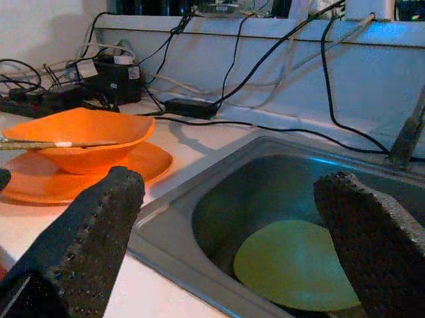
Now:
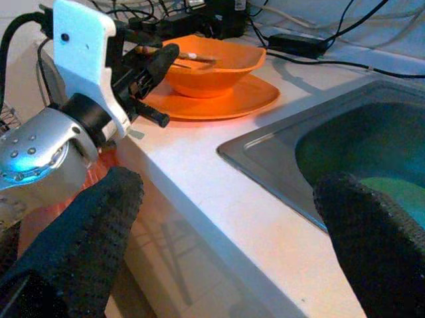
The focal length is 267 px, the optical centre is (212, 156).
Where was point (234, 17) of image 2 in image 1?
[129, 85]
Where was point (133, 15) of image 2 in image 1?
[17, 86]
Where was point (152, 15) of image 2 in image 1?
[39, 85]
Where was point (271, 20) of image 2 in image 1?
[165, 87]
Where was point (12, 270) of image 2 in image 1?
on the gripper
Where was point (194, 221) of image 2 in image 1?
out of view
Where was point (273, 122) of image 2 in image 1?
[168, 191]
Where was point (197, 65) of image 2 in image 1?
[83, 142]
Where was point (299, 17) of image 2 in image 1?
[189, 84]
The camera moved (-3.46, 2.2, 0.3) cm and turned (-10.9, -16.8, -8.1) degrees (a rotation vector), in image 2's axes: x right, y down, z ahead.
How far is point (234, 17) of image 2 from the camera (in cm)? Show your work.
In image 1: (129, 85)
Lens distortion: small
Without the rotation = (129, 85) rotated by (10.9, 16.8, 8.1) degrees = (221, 25)
Parallax in x = 221 - 234 = -13 px
Pixels from centre = 221 - 212 = 9 px
Depth = (focal length × move right - pixels from centre × move ahead) / parallax = (267 × (-3.46) - 9 × 0.3) / (-13) = (-923.82 - 2.7) / (-13) = -926.52 / (-13) = 71.3 cm
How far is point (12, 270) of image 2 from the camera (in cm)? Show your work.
In image 1: it moves with the camera, so can't triangulate
Depth by eye ≈ 5.4 cm
